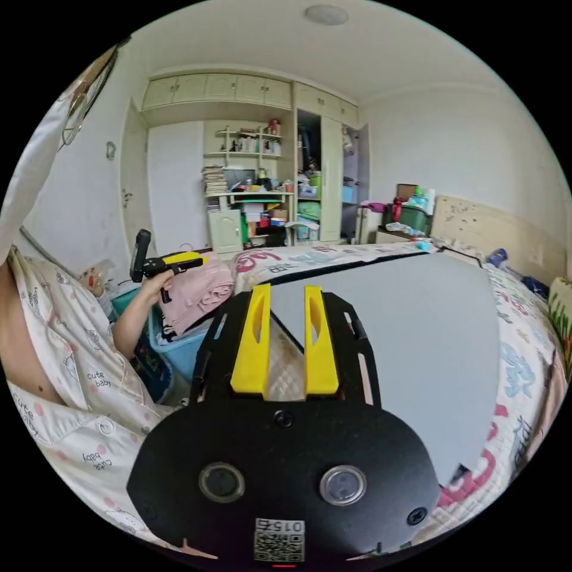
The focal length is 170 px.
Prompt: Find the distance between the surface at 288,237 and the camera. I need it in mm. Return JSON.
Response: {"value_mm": 2598}

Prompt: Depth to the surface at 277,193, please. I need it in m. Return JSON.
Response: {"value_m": 2.501}

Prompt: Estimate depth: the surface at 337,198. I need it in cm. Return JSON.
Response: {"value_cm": 290.3}

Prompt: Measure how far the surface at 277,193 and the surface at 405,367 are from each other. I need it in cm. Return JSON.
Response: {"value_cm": 288.6}

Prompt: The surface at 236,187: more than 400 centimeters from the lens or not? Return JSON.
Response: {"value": false}

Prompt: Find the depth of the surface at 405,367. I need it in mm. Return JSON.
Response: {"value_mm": 172}

